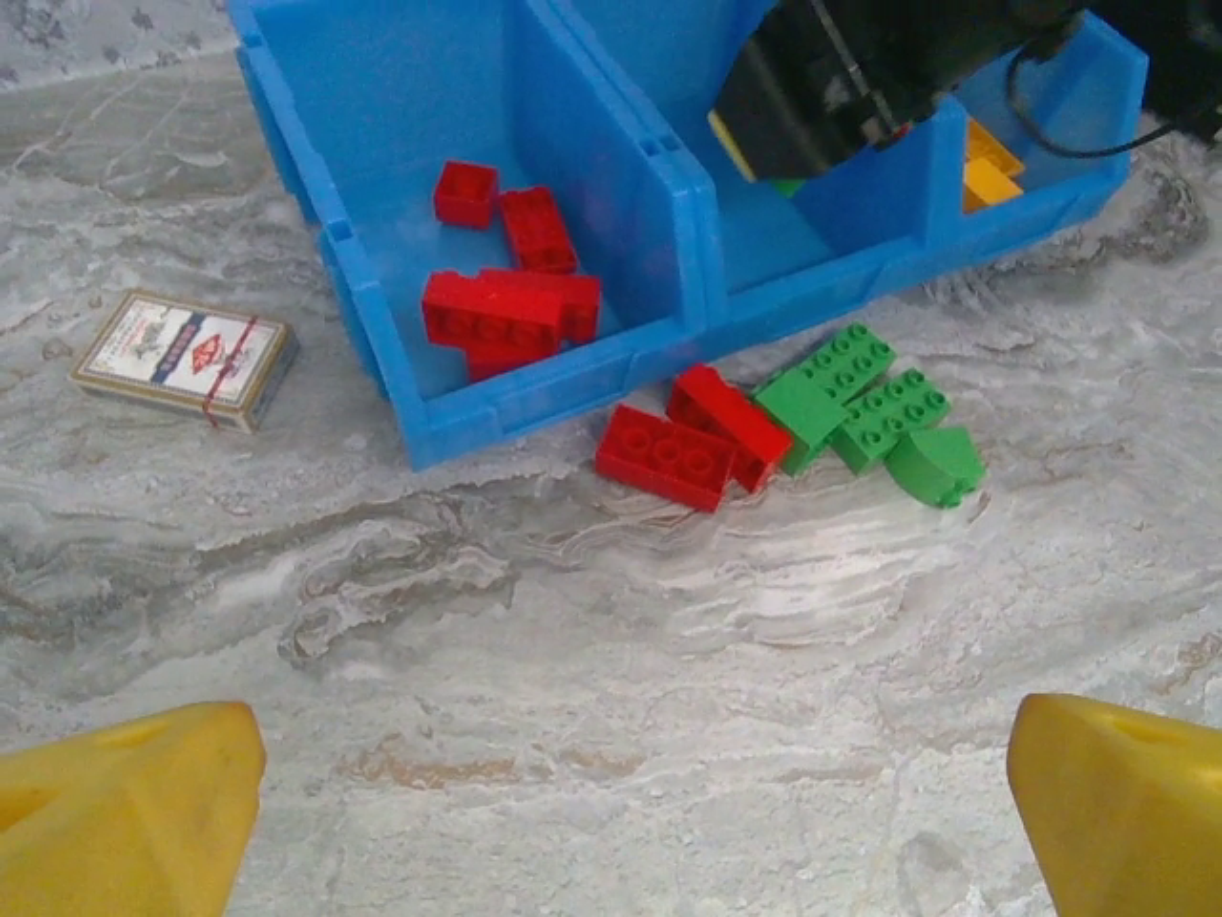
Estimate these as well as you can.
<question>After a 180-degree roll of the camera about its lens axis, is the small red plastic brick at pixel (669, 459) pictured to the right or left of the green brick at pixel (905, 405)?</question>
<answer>Right</answer>
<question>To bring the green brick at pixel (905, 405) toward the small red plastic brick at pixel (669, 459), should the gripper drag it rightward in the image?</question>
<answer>No</answer>
